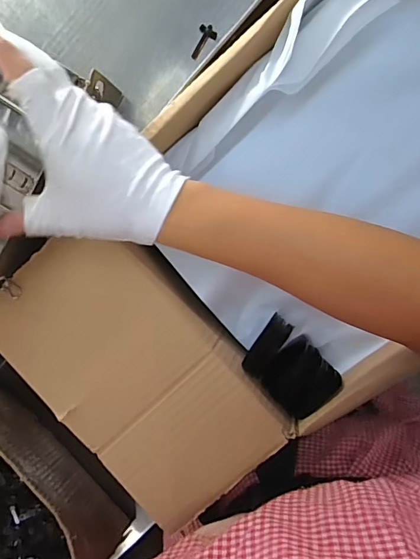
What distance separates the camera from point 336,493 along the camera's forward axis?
0.261m

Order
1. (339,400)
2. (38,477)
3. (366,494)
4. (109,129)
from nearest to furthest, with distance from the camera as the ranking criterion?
(366,494) → (109,129) → (339,400) → (38,477)

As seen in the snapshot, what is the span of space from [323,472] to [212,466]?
0.332 feet

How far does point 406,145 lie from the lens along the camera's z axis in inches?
14.74

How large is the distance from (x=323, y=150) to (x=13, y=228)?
0.904 ft

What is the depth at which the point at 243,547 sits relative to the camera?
0.231m

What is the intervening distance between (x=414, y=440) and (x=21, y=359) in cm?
38.5

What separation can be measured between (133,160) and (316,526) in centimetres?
24.5

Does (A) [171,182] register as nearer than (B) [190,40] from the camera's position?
Yes

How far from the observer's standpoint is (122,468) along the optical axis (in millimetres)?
384

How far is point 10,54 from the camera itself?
0.250 metres

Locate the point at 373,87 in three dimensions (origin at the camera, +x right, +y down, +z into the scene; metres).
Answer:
(0.143, -0.168, 0.370)

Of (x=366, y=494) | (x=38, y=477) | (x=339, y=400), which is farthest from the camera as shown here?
(x=38, y=477)

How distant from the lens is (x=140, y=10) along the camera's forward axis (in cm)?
37.9

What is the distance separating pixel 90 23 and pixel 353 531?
1.447 feet

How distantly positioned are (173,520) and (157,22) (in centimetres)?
44.5

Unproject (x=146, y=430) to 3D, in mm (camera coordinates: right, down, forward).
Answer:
(-57, 135, 380)

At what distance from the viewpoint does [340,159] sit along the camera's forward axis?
392mm

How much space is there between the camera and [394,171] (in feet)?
1.252

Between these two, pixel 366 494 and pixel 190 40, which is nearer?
pixel 366 494

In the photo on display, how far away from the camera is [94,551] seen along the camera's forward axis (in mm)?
465

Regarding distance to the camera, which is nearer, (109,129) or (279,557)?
(279,557)

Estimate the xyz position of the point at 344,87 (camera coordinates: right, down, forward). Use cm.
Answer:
(11.9, -17.1, 37.6)
